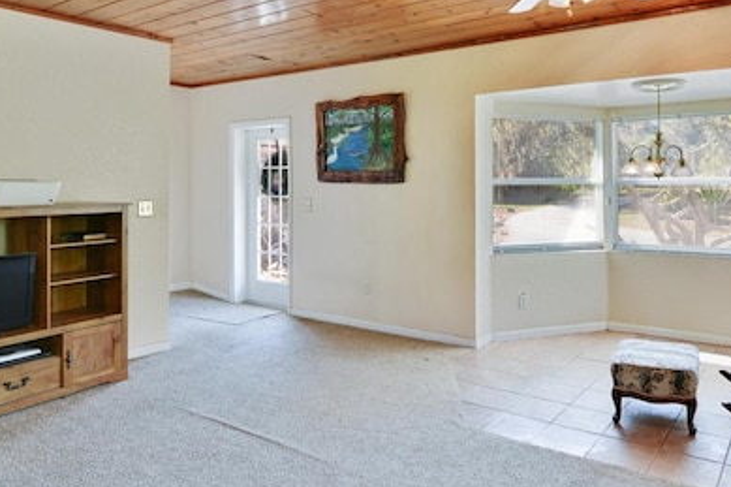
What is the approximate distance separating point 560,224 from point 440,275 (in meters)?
1.26

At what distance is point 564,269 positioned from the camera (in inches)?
198

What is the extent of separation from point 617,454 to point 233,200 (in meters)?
4.93

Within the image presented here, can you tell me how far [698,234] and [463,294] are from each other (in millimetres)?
2176

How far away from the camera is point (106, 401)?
156 inches

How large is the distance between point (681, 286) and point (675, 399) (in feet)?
6.86

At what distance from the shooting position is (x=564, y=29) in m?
3.87

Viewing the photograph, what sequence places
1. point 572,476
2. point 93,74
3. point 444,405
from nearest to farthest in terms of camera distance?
point 572,476 → point 444,405 → point 93,74

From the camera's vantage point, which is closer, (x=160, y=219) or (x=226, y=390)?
(x=226, y=390)

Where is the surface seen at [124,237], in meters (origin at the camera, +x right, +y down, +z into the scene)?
(-1.60, -0.06, 4.26)

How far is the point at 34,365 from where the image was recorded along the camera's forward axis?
13.0 feet

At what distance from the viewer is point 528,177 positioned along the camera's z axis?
5055 millimetres

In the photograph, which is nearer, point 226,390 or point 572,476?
point 572,476

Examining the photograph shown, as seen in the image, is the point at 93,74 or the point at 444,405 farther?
the point at 93,74

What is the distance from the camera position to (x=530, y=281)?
4985 mm

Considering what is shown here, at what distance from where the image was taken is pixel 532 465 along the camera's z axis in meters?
2.79

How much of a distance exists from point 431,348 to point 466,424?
58.9 inches

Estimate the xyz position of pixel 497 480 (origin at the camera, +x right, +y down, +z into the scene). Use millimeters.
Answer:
(621, 1089, 2675)

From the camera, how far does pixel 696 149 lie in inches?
182

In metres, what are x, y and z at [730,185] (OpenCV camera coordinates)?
(3.13, -0.49, 4.47)

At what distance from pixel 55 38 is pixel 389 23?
7.63 ft

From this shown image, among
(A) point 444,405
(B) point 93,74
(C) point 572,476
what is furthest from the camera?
(B) point 93,74

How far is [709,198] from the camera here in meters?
4.61
